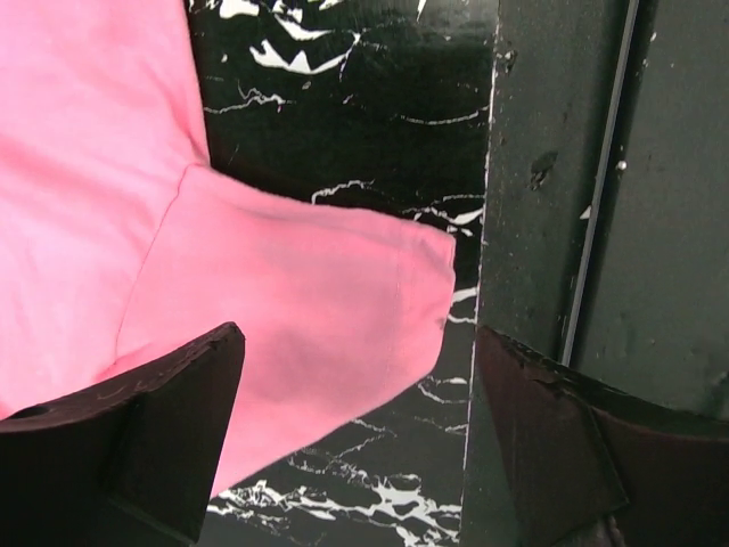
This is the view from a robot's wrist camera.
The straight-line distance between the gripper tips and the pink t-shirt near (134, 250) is 11.6 centimetres.
